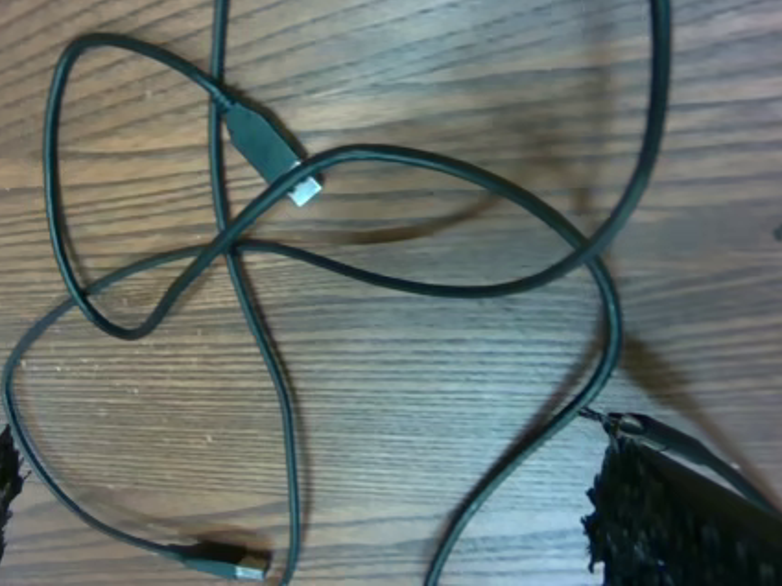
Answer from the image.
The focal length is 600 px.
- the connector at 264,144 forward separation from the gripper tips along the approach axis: 0.131 metres
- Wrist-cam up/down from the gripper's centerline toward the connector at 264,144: up
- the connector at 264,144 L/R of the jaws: left
